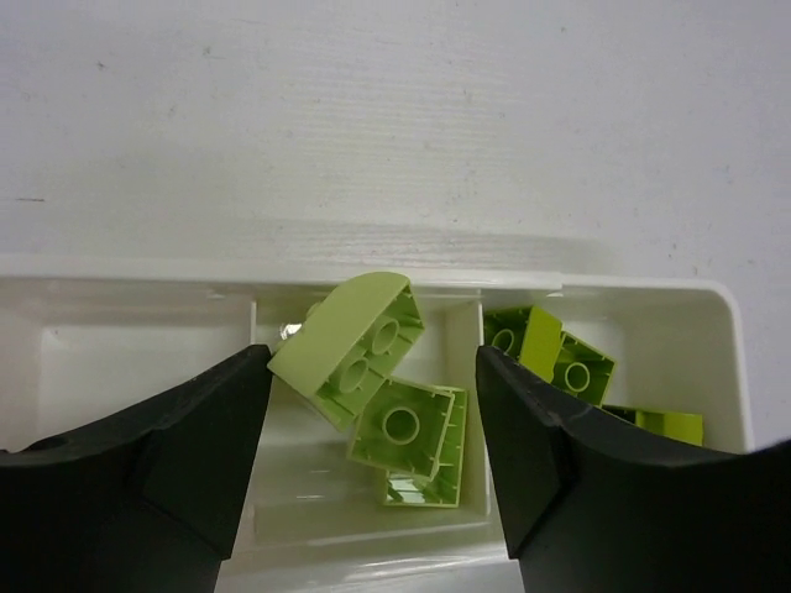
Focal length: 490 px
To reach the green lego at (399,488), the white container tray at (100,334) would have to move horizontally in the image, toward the right.
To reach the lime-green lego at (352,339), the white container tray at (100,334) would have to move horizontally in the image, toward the right.
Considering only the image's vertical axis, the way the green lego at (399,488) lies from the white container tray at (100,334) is down.
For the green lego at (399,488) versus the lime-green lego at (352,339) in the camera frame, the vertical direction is down.
